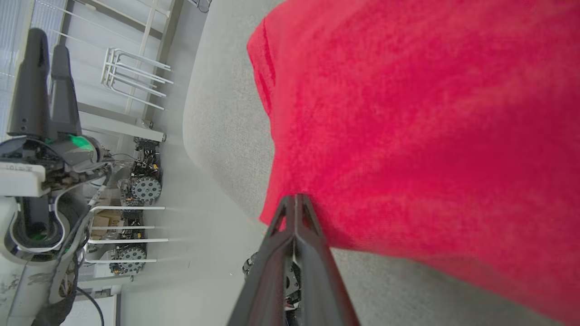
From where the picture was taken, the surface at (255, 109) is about 9.3in away.
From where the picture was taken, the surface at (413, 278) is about 4.1in away.
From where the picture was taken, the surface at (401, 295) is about 4.2in away.
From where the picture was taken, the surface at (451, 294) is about 3.6in away.
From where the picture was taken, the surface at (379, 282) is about 4.5in away.
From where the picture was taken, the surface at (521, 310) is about 2.9in away.
